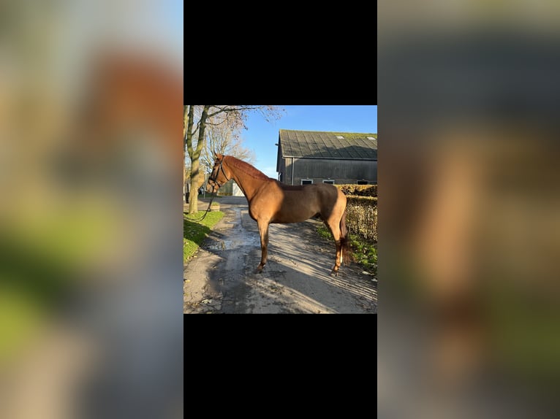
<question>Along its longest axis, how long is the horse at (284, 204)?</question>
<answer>~2.14 m</answer>
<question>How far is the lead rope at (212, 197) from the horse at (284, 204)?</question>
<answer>~1.18 m</answer>
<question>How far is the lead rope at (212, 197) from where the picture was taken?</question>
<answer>~3.97 m</answer>
